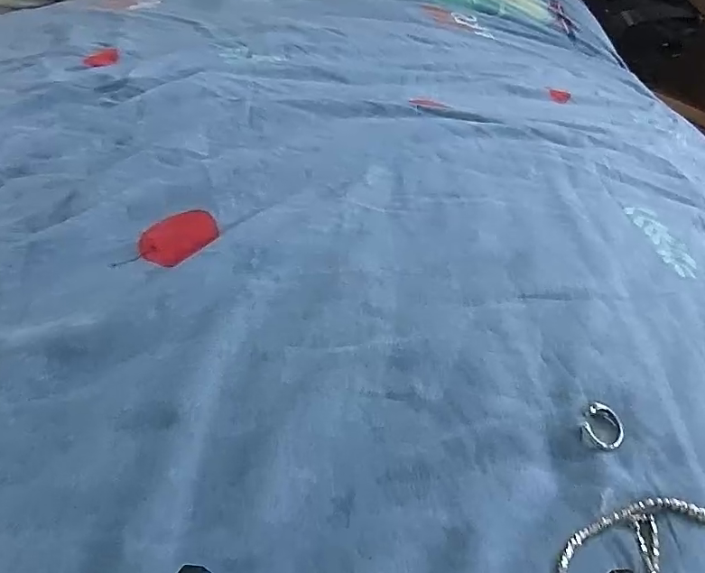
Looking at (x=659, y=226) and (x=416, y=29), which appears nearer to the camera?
(x=659, y=226)

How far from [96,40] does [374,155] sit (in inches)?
17.52

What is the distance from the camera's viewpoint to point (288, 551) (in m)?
0.161

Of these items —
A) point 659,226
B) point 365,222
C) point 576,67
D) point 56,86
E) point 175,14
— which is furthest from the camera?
point 576,67

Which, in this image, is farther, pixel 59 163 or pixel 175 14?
pixel 175 14

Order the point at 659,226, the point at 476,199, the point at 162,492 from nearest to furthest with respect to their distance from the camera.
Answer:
1. the point at 162,492
2. the point at 476,199
3. the point at 659,226

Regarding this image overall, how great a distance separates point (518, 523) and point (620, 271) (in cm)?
21.7

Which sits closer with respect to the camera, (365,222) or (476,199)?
(365,222)

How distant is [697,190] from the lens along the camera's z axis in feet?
1.720

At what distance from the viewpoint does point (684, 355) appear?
279 mm

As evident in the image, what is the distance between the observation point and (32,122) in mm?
390

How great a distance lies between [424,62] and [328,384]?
527 millimetres

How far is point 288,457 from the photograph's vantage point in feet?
0.620

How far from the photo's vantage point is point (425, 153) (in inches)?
16.12

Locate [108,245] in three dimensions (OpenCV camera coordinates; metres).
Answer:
(-0.126, -0.027, 0.271)

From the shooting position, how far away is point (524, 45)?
2.907 ft

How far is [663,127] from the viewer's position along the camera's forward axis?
714 mm

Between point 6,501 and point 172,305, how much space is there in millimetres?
112

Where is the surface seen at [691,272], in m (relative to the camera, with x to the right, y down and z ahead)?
(0.254, -0.023, 0.369)

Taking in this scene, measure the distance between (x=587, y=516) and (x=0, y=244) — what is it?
0.319 m

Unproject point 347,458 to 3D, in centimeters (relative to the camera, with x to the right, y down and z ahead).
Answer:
(-0.2, 6.1, 19.2)

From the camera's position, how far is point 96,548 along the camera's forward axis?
5.91 inches

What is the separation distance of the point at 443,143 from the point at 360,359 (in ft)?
0.854
